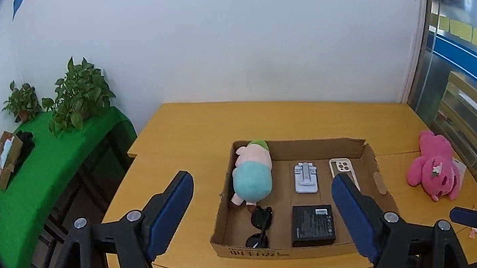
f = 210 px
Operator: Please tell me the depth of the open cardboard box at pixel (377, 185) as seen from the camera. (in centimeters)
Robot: 47.8 cm.
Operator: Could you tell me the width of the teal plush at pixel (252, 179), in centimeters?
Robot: Something like 10.7 cm.
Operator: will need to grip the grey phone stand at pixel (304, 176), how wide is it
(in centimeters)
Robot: My estimate is 6.8 cm.
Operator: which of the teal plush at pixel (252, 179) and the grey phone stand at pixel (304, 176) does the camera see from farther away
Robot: The grey phone stand is further.
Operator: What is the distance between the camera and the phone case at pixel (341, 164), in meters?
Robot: I'd say 0.626 m.
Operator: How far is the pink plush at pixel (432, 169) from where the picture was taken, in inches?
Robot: Roughly 17.9 in.
